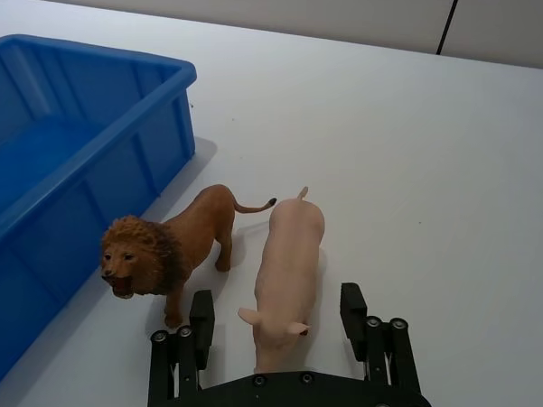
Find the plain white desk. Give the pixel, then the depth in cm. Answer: (x=413, y=154), 29.6 centimeters
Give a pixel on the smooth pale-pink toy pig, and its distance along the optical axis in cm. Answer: (x=287, y=262), 17.0 centimeters
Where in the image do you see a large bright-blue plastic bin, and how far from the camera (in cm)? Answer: (x=97, y=58), 26.9 centimeters
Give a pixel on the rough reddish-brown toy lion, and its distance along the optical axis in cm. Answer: (x=182, y=244), 16.0 centimeters
